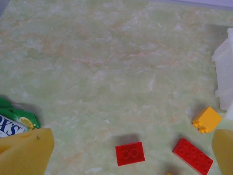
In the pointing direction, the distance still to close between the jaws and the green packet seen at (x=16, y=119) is 14.7 cm.
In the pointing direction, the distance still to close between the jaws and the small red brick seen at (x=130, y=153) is 11.1 cm.
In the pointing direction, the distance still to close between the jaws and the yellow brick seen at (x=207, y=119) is 15.8 cm.
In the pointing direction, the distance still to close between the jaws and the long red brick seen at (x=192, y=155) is 11.3 cm.
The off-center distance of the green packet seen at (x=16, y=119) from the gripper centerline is 21.8 cm left.
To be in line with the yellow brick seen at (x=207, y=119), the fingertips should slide 14.1 cm right.
